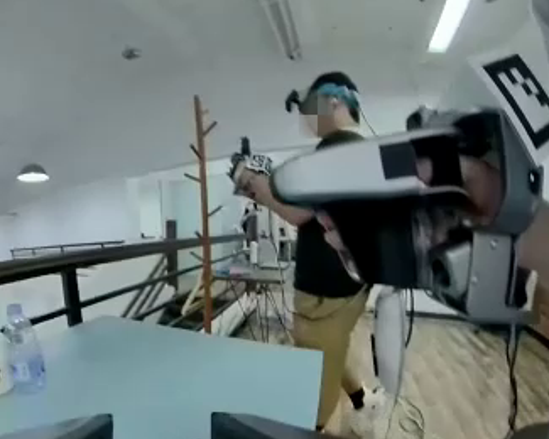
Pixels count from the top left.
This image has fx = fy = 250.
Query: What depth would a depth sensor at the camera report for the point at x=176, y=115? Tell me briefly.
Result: Roughly 3.79 m.
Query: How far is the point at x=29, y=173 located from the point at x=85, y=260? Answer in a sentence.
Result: I'd say 3.78 m.
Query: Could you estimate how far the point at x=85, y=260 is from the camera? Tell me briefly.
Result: Depth: 0.83 m.
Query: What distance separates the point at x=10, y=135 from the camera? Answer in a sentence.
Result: I'd estimate 3.09 m.
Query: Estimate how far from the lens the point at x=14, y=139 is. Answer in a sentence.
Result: I'd estimate 3.21 m.
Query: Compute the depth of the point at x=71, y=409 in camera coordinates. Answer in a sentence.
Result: I'd say 0.27 m.
